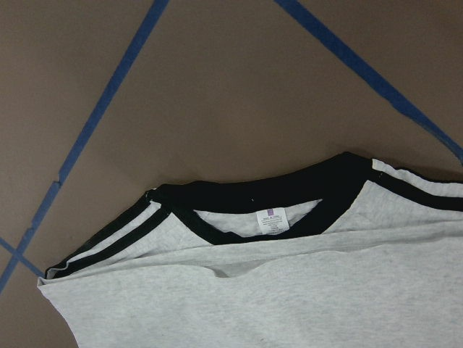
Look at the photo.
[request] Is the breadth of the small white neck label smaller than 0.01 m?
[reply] no
